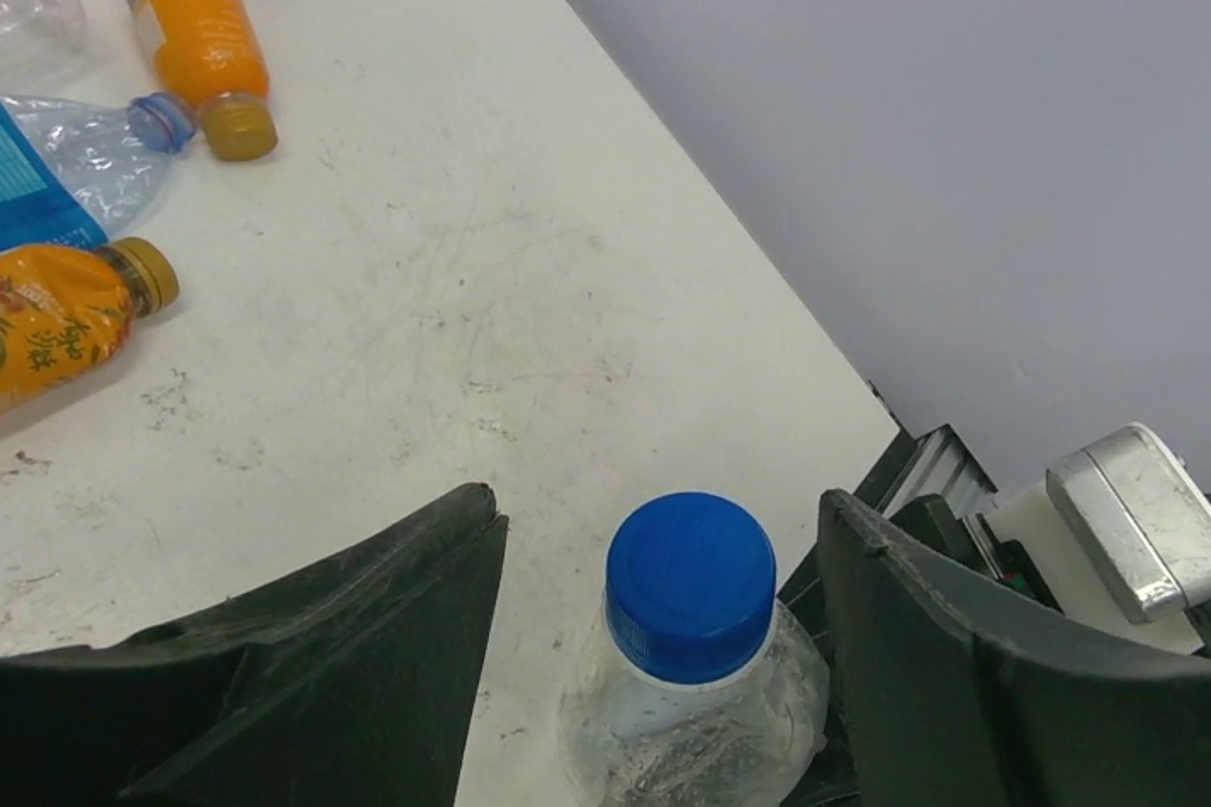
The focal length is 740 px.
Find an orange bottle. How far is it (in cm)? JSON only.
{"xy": [196, 33], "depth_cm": 43.6}
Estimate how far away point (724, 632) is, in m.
0.12
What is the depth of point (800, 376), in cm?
70.5
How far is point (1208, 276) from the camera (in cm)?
58.4
